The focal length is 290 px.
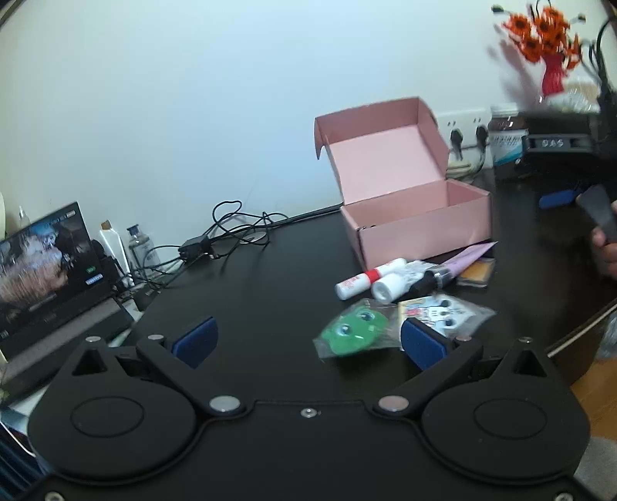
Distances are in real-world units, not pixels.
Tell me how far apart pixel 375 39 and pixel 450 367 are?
74.2 cm

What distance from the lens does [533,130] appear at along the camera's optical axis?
46.8cm

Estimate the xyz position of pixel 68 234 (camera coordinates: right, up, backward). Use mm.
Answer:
(-551, 38, -489)

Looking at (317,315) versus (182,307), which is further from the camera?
(182,307)

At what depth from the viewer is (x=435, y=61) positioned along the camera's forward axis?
56.6 cm

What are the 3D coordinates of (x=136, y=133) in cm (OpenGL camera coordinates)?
(-45.4, 31.3, -61.7)

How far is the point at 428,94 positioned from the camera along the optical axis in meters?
0.60

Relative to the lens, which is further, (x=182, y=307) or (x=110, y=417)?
(x=182, y=307)

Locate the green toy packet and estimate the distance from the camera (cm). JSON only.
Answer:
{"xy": [354, 332], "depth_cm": 21.2}

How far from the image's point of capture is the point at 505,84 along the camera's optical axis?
57.2cm

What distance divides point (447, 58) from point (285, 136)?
1.579 ft

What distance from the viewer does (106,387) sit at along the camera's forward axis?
0.06 metres

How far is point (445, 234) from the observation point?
1.020 ft

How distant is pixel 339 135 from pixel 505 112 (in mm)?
379

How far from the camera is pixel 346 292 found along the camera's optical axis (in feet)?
0.95

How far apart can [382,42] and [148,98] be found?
60.9 centimetres

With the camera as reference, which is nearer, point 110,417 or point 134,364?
point 110,417

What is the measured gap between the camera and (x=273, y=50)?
56.2cm
